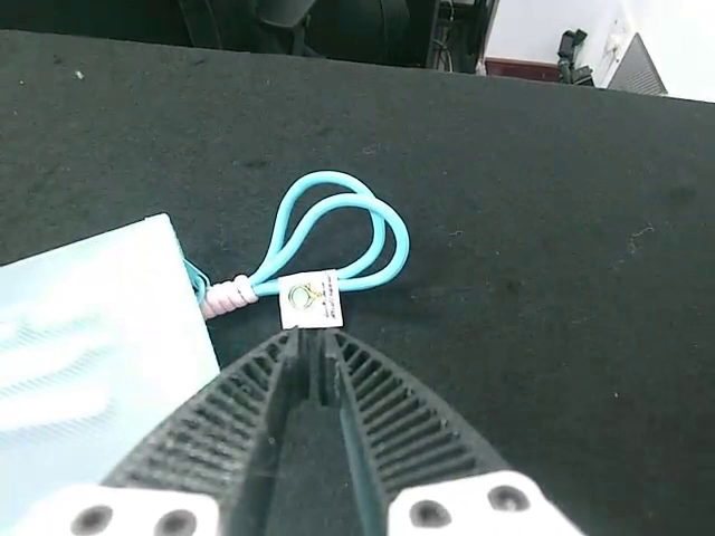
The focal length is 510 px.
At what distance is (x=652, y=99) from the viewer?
0.34 m

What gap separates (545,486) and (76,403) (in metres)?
0.20

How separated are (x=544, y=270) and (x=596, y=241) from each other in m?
0.04

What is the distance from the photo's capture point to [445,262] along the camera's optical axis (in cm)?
26.0

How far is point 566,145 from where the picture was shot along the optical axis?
315mm

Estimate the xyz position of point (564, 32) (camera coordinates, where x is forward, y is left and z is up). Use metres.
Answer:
(0.879, -0.370, 0.396)

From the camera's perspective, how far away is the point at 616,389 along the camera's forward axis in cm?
21.9

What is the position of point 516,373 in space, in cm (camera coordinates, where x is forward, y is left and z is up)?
(22.3, -7.3, -4.9)

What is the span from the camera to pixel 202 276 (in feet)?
0.82

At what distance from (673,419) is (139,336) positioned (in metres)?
0.23

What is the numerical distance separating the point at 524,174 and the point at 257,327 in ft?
0.58

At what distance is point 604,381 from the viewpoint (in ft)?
0.72

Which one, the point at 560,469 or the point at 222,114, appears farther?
the point at 222,114

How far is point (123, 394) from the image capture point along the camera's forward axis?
22.1cm

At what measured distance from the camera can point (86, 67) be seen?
368 millimetres

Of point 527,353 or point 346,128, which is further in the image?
point 346,128

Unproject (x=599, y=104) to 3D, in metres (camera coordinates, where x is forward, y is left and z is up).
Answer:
(0.340, -0.166, 0.105)

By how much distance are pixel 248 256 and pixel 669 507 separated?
0.21 meters

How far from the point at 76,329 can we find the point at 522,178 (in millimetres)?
250

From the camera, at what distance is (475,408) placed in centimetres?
21.4

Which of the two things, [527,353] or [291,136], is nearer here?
[527,353]
